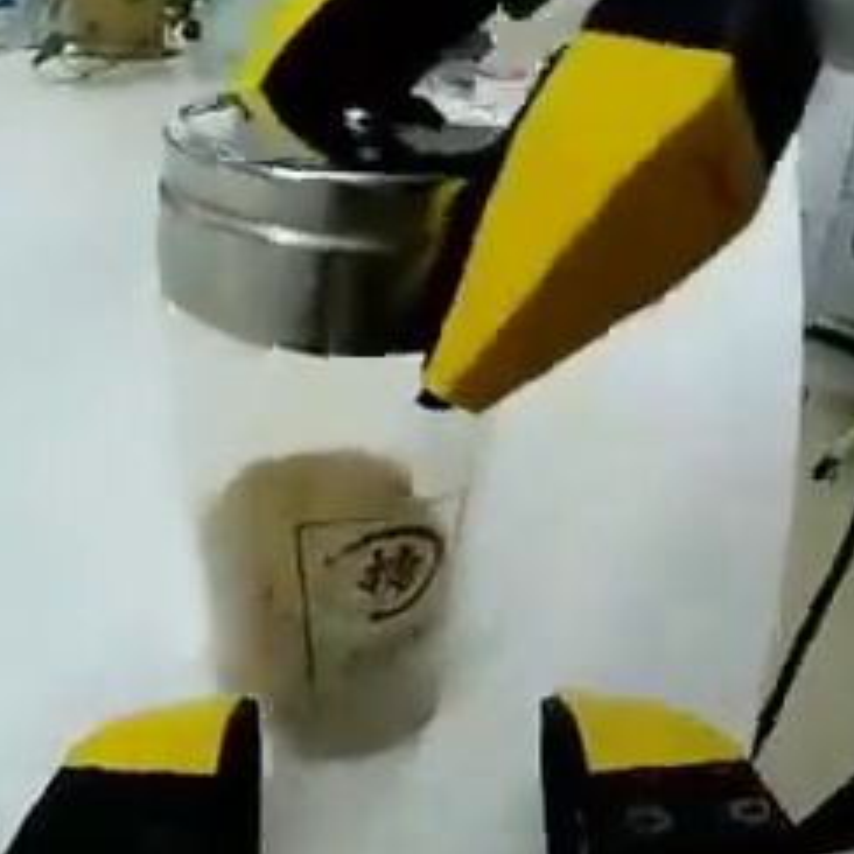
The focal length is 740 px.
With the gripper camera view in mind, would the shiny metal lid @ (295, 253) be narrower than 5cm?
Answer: Yes.
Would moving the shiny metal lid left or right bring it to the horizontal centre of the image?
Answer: Right.
